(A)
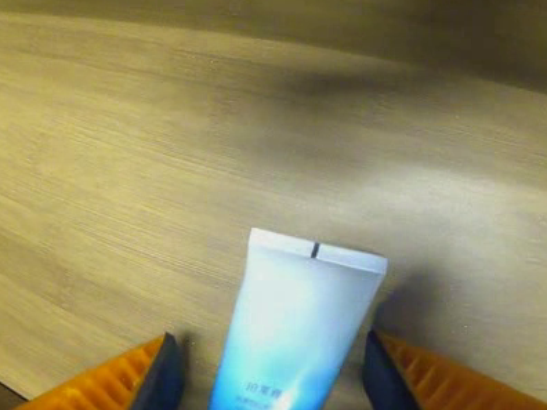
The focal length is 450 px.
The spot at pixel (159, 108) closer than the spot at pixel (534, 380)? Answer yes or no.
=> no
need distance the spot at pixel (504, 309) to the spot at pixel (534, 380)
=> 1.4 in
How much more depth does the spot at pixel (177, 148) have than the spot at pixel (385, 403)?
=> 2.0 in
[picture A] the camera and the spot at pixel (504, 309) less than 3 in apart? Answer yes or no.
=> no
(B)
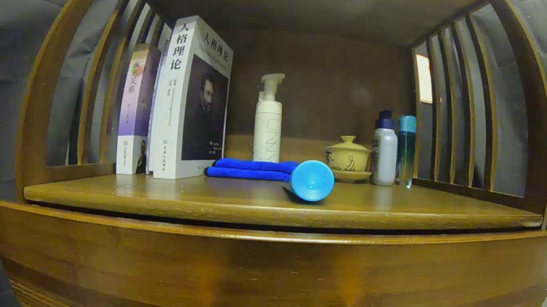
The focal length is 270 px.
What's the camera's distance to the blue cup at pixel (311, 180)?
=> 7.3 in
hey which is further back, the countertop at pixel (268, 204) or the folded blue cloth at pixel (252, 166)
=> the folded blue cloth
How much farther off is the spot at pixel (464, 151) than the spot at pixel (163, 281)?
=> 8.2 in
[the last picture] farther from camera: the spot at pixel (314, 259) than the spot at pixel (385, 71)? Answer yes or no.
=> no
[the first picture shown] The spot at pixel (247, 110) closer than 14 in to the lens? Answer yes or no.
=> yes
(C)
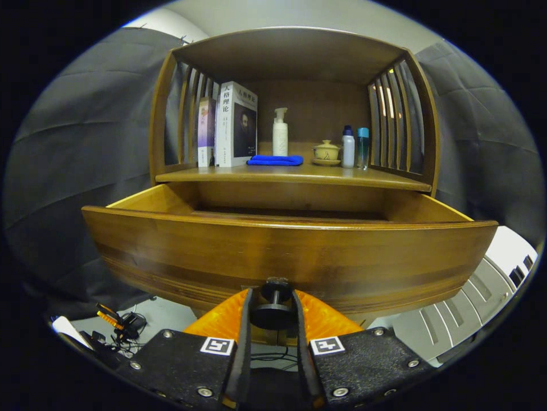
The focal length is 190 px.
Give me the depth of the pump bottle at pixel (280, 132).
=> 19.3 in
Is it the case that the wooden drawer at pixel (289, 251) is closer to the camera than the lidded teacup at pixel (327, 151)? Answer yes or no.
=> yes
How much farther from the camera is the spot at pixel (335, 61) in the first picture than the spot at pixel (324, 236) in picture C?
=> 1.2 in
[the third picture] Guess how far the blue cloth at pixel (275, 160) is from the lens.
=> 18.7 in
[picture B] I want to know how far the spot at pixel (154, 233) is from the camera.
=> 5.3 in
